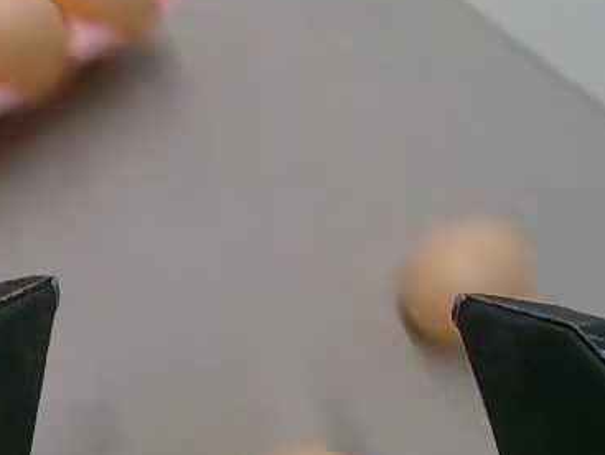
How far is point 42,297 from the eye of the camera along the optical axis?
91 mm

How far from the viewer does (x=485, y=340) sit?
9.9 centimetres

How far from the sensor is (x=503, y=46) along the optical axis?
13.69 inches

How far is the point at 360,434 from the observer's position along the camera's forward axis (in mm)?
191

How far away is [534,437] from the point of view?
0.09 meters

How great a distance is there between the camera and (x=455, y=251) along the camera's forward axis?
21.6cm

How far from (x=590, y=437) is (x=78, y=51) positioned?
19.4 centimetres

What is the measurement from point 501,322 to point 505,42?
28.7 cm

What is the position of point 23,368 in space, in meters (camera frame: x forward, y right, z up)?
(0.080, -0.036, -0.018)

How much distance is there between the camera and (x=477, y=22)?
352mm

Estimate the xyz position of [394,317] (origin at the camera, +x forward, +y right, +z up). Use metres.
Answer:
(0.228, 0.031, -0.031)

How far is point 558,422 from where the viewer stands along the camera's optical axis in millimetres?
80

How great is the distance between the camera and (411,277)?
0.747 feet

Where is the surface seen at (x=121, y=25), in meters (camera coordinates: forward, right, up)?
(0.226, -0.064, 0.071)
